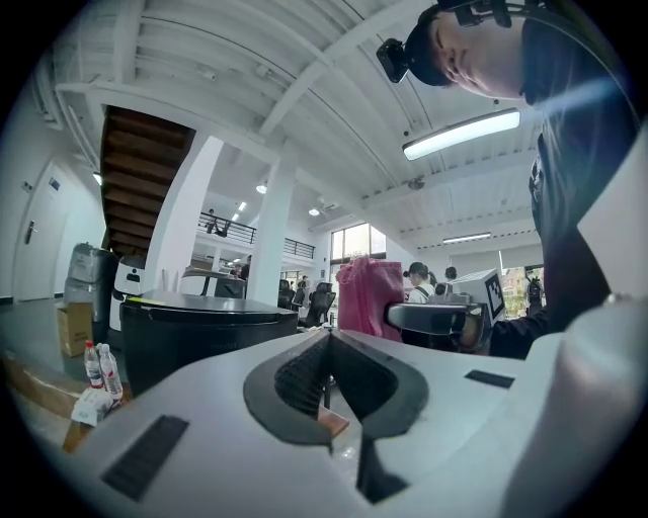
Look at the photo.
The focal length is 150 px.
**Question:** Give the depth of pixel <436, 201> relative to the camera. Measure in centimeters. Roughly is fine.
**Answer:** around 235 centimeters

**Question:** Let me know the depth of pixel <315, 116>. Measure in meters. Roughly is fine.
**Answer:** around 1.22 meters

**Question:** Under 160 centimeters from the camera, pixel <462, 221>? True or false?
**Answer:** false

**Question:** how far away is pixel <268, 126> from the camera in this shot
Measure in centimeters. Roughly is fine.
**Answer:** around 115 centimeters

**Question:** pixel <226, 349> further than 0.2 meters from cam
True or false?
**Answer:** true

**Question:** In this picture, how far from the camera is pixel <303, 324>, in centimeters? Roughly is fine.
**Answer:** around 237 centimeters

